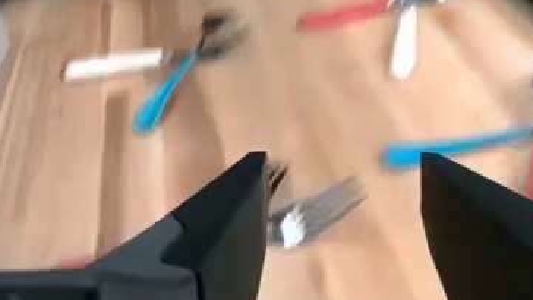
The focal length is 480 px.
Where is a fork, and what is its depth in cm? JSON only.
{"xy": [306, 217], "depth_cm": 30.3}
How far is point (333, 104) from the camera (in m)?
0.382
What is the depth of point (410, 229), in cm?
29.4
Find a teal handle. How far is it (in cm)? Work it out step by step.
Pixel: (401, 154)
Endpoints: (382, 159), (531, 138)
Size in pixels = √((531 − 382)² + (159 − 138)²) = 150 px
Actual size ≈ 11.2 cm
Depth = focal length × actual size / size in pixels = 480 × 11.2 / 150 = 35.8 cm
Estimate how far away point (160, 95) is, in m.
0.387
